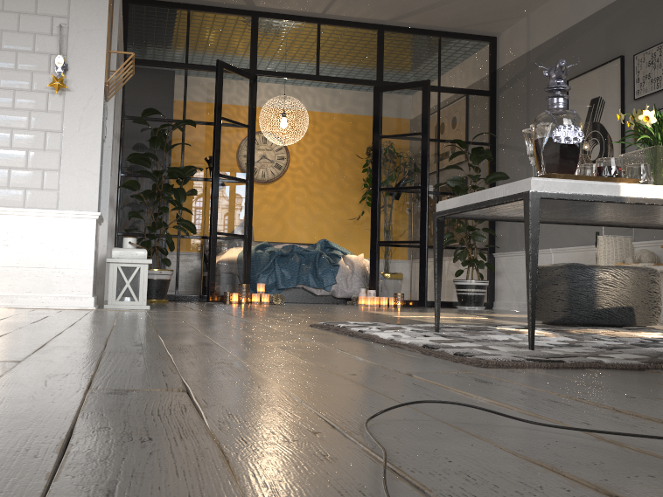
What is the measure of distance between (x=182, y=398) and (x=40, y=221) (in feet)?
12.4

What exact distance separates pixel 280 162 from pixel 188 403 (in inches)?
374

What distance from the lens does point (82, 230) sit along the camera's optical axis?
15.4 feet

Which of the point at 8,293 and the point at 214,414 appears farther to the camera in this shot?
the point at 8,293

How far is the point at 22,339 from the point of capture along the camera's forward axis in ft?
7.32

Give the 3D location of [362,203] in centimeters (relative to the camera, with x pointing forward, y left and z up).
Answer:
(1085, -43, 63)

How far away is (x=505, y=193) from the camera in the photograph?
93.6 inches

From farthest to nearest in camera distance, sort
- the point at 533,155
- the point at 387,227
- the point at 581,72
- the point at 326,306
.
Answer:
the point at 387,227 > the point at 326,306 > the point at 581,72 > the point at 533,155

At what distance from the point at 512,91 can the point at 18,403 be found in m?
7.69

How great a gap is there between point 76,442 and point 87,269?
404cm

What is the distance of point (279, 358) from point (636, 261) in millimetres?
4646

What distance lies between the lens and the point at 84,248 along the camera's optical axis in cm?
469

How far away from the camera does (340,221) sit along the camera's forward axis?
424 inches

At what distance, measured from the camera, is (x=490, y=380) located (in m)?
1.55

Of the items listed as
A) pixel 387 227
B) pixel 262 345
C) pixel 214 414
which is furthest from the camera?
pixel 387 227

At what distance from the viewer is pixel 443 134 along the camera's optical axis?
27.3 feet

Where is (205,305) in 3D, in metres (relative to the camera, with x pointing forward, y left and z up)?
(6.49, 1.05, -0.48)

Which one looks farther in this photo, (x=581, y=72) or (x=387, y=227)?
(x=387, y=227)

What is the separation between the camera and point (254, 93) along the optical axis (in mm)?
7796

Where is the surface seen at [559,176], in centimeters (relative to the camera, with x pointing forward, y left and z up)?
(229, -67, 21)

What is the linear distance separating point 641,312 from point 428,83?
4181mm

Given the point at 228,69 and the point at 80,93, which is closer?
the point at 80,93

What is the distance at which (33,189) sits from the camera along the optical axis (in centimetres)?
461
